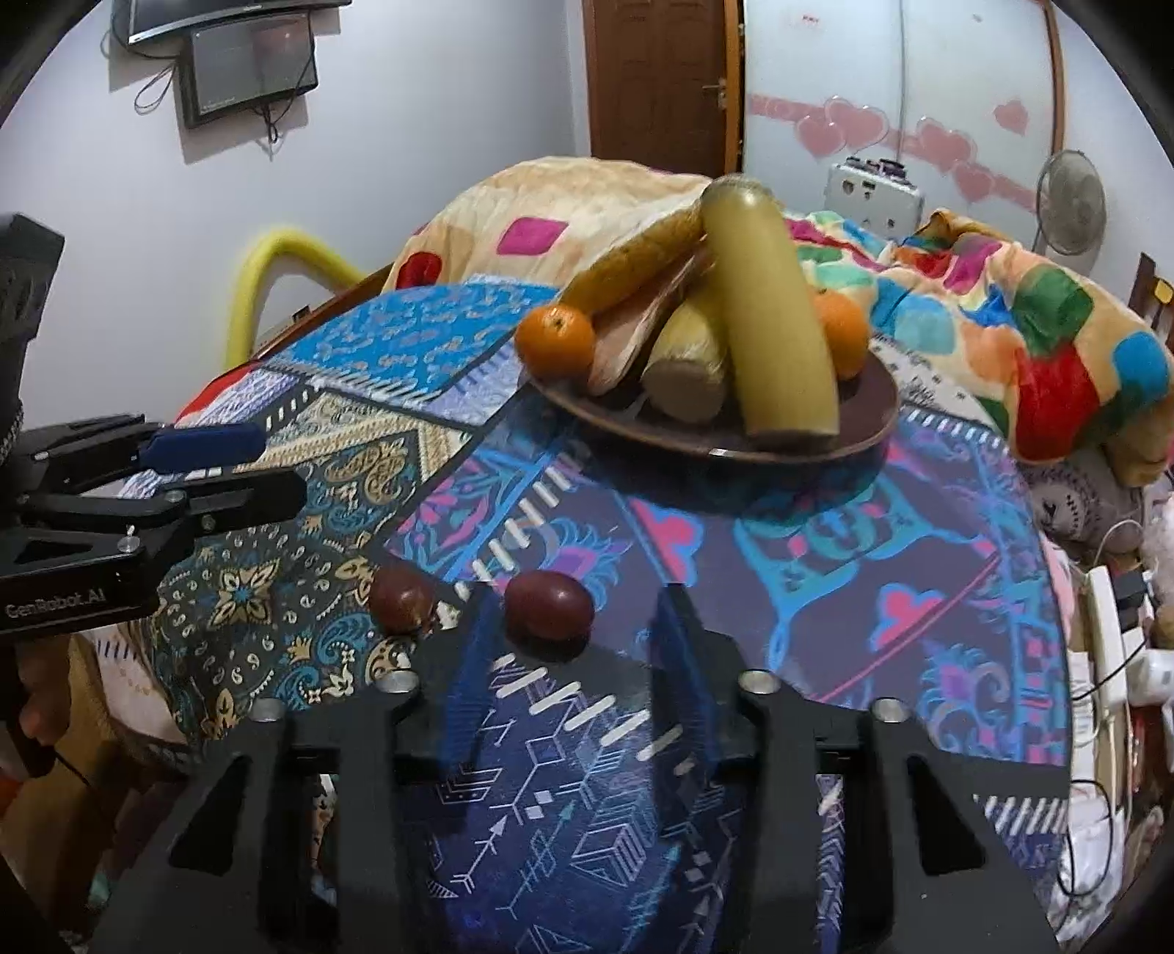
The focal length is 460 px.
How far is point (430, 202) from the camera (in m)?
1.439
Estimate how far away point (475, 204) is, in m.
0.646
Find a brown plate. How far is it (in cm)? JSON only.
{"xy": [870, 402], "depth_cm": 18.3}
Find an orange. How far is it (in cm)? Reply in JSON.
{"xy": [556, 336], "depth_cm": 17.3}
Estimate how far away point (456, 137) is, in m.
1.391
